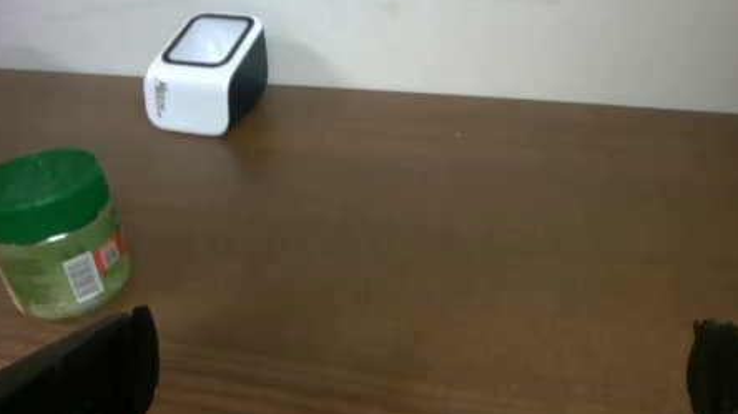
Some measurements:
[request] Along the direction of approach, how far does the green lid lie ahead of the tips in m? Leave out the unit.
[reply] 0.181
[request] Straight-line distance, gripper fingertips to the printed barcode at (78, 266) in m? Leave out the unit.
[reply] 0.289
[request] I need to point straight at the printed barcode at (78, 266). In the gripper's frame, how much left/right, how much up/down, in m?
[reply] 0.192 to the left, then 0.119 down
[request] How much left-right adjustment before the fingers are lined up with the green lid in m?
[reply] 0.203 to the left
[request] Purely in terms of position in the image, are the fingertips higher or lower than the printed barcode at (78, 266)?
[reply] lower
